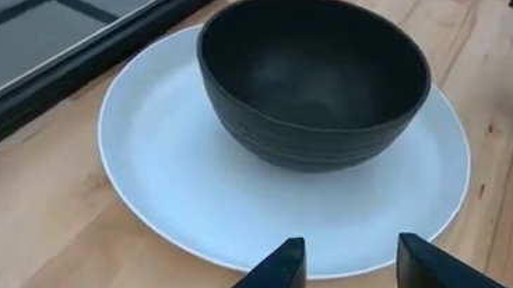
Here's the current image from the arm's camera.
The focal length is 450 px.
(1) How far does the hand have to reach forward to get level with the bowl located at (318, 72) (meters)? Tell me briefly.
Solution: 0.25 metres along the approach axis.
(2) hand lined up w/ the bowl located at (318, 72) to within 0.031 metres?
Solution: yes
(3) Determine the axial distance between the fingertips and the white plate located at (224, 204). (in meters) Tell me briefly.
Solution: About 0.17 metres.
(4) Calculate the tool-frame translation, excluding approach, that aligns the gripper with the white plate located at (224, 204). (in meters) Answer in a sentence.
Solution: Move the gripper 0.06 metres to the left and 0.06 metres down.
